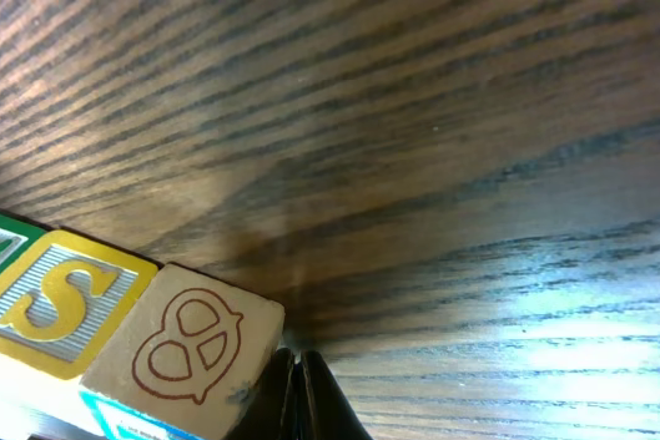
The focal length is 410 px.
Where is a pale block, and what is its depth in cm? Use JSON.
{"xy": [171, 374], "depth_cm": 7.7}
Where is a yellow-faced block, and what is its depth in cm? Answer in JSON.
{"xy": [46, 313], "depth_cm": 8.6}
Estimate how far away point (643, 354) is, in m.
0.063
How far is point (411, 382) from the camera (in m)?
0.090
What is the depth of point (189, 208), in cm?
7.7
